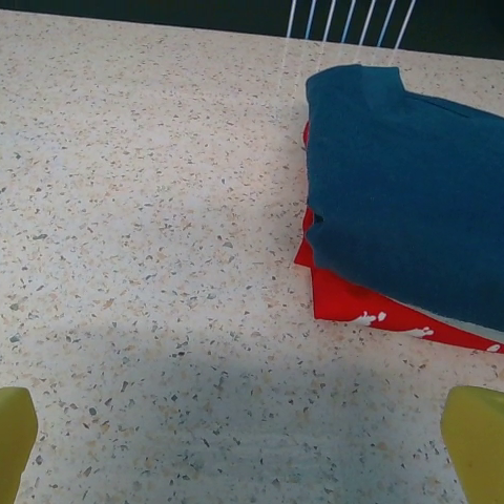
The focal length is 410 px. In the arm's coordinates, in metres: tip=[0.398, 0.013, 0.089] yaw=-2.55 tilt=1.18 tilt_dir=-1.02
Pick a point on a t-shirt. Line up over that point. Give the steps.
T-shirt: pixel (429, 201)
Going straight down, the gripper lands at: (216, 487)
Offset right in the image ≈ 0.082 m
Offset up in the image ≈ 0.091 m
Image right, in the arm's axes = (cos(yaw), sin(yaw)) = (cos(-2.55), sin(-2.55)) = (-0.830, -0.558)
Image up, in the arm's axes = (-sin(yaw), cos(yaw)) = (0.558, -0.830)
Move = offset right × image right + offset up × image up = 0.082 × (-0.830, -0.558) + 0.091 × (0.558, -0.830) = (-0.017, -0.121) m
Target = tip + move = (0.398, 0.013) + (-0.017, -0.121) = (0.381, -0.108) m
Length of the move = √((-0.017)² + (-0.121)²) = 0.122 m
Lined up before moving (within 0.02 m)? 0.122 ≥ 0.02, so no
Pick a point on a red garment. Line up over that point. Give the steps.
Red garment: pixel (356, 300)
Going straight down, the gripper lands at: (216, 487)
Offset right in the image ≈ 0.062 m
Offset up in the image ≈ 0.072 m
Image right, in the arm's axes = (cos(yaw), sin(yaw)) = (cos(-2.55), sin(-2.55)) = (-0.830, -0.558)
Image up, in the arm's axes = (-sin(yaw), cos(yaw)) = (0.558, -0.830)
Move = offset right × image right + offset up × image up = 0.062 × (-0.830, -0.558) + 0.072 × (0.558, -0.830) = (-0.011, -0.094) m
Target = tip + move = (0.398, 0.013) + (-0.011, -0.094) = (0.387, -0.081) m
Length of the move = √((-0.011)² + (-0.094)²) = 0.095 m
Lined up before moving (within 0.02 m)? 0.095 ≥ 0.02, so no
